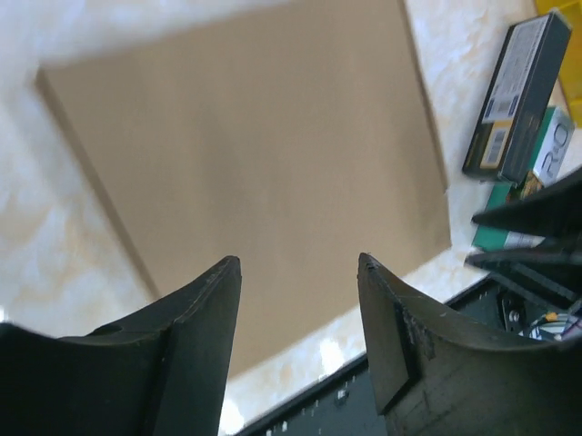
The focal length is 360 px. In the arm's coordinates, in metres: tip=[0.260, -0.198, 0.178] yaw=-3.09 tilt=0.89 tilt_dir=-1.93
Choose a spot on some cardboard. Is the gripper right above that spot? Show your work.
Cardboard: at (264, 136)
Where the gripper would land: (213, 228)
Offset right in the picture ≈ 0.044 m
Offset up in the picture ≈ 0.078 m
Picture right, in the arm's axes = (cos(yaw), sin(yaw)) = (cos(-3.09), sin(-3.09)) = (-0.999, -0.052)
Picture up, in the arm's axes = (-sin(yaw), cos(yaw)) = (0.052, -0.999)
Move = offset right × picture right + offset up × picture up = 0.044 × (-0.999, -0.052) + 0.078 × (0.052, -0.999) = (-0.040, -0.080) m
Goal = tip + move = (0.260, -0.198) + (-0.040, -0.080) = (0.220, -0.278) m
Length of the move = √((-0.040)² + (-0.080)²) = 0.089 m
Lined up (within 0.02 m)? 0.089 ≥ 0.02, so no
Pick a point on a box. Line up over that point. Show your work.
Box: at (536, 43)
Where the gripper would land: (213, 228)
Offset right in the picture ≈ 0.341 m
Offset up in the picture ≈ 0.189 m
Picture right, in the arm's axes = (cos(yaw), sin(yaw)) = (cos(-3.09), sin(-3.09)) = (-0.999, -0.052)
Picture up, in the arm's axes = (-sin(yaw), cos(yaw)) = (0.052, -0.999)
Move = offset right × picture right + offset up × picture up = 0.341 × (-0.999, -0.052) + 0.189 × (0.052, -0.999) = (-0.331, -0.207) m
Goal = tip + move = (0.260, -0.198) + (-0.331, -0.207) = (-0.071, -0.405) m
Length of the move = √((-0.331)² + (-0.207)²) = 0.390 m
Lined up already (within 0.02 m)? 0.390 ≥ 0.02, so no
